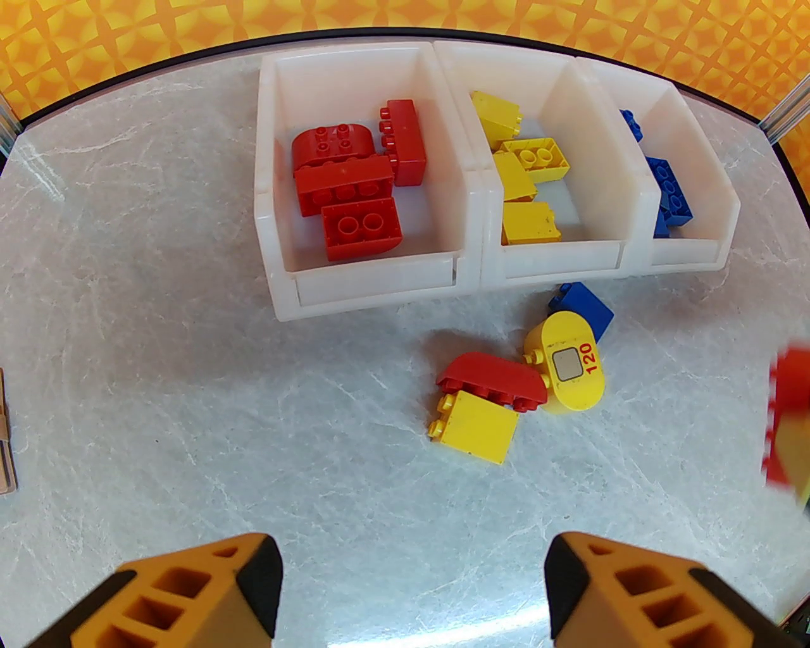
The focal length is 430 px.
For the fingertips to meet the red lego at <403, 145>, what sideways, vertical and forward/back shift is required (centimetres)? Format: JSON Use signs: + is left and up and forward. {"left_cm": -1.6, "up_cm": 7.8, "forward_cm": 23.8}
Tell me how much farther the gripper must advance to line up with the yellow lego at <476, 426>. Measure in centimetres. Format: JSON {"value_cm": 12.1}
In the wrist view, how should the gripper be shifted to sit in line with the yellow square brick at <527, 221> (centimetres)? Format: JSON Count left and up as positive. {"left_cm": -9.6, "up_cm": 3.1}
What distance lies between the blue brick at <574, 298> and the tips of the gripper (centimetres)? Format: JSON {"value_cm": 23.2}
